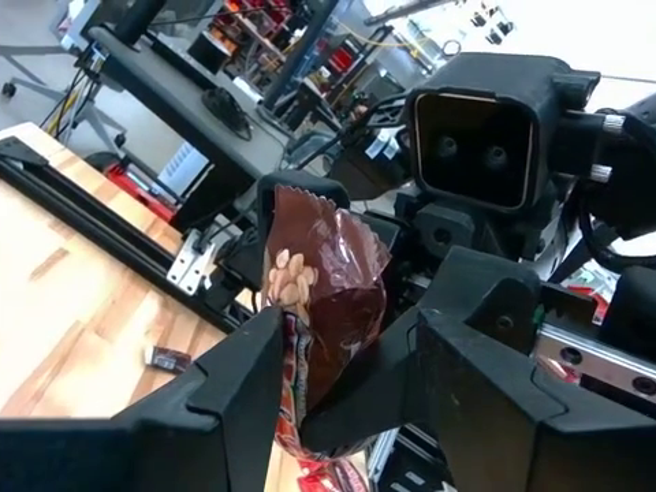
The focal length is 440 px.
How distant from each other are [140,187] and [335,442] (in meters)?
1.801

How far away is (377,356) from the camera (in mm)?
125

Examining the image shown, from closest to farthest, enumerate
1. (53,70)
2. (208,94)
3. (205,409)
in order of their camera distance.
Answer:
1. (205,409)
2. (208,94)
3. (53,70)

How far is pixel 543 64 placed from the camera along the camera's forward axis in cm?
14.9

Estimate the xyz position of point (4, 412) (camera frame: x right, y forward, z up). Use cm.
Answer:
(-29.4, 38.5, -15.1)

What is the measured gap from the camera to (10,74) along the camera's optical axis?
2.362 meters

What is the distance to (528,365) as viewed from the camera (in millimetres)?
76

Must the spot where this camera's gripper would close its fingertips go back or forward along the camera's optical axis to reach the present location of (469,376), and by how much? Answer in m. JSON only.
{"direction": "back", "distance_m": 0.033}

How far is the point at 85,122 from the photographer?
244.0cm

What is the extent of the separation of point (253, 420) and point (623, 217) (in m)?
0.187

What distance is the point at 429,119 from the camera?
0.157m

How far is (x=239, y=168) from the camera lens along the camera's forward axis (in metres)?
0.940

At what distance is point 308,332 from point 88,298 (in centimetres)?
53.3

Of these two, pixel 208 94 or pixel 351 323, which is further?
pixel 208 94

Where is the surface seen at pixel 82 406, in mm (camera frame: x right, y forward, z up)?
(-254, 444, -166)

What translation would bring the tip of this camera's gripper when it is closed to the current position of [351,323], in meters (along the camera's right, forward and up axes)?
(0.000, 0.003, 0.001)

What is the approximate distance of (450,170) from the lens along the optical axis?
0.167m

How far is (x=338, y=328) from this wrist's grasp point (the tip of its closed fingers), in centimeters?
0.5

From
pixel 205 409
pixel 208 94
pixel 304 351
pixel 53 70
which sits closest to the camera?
pixel 205 409

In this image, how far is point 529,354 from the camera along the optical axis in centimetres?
14.3

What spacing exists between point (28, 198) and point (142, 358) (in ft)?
0.917

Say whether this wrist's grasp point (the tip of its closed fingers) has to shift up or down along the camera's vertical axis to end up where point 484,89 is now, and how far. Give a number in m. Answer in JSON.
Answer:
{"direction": "up", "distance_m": 0.070}

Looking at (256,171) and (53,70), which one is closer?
(256,171)

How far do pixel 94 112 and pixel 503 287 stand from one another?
2.807m

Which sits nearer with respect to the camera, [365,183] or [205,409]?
[205,409]

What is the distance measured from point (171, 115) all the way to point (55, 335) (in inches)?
22.28

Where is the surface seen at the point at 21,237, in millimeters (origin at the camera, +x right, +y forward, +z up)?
(-386, 538, 11)
